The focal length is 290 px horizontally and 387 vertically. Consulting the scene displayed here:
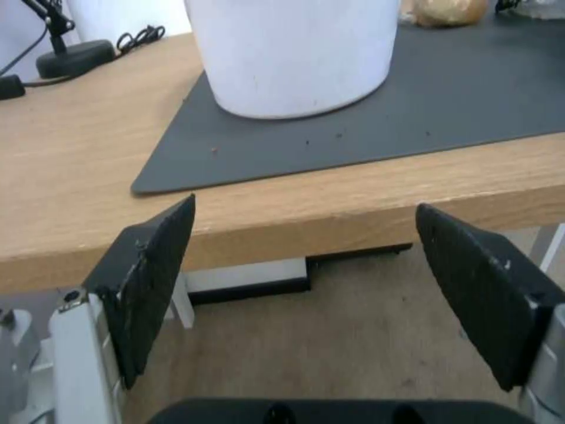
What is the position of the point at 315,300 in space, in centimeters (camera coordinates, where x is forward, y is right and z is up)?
(108.3, 12.8, -24.6)

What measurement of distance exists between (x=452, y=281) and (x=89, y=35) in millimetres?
938

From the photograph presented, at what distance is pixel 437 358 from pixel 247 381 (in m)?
0.598

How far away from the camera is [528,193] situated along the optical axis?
15.4cm

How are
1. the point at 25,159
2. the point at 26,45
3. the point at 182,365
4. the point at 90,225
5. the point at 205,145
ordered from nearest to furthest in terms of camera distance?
the point at 90,225, the point at 205,145, the point at 25,159, the point at 26,45, the point at 182,365

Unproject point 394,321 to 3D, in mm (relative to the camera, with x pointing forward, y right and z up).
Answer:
(982, 388, -279)

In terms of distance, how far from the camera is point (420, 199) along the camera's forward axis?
15.8 cm

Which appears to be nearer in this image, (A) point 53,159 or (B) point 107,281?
(B) point 107,281

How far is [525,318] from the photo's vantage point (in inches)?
2.88

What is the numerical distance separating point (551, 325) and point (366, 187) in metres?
0.108

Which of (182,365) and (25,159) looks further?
(182,365)

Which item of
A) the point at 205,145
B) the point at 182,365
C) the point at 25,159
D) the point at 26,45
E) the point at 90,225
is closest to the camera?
the point at 90,225

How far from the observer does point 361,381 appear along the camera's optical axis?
87.1 centimetres

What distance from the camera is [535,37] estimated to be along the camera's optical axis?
31.4 centimetres

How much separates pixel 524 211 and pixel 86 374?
0.204 m

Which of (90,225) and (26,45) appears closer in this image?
(90,225)

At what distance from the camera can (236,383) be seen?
3.003 ft

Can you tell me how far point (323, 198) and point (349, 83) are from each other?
103mm

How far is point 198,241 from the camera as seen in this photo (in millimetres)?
168

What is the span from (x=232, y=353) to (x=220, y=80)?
2.840ft

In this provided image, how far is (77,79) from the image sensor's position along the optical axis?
1.642ft

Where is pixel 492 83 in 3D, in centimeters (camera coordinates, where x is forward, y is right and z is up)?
(24.6, 18.3, 8.5)

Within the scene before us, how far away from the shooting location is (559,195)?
154 millimetres
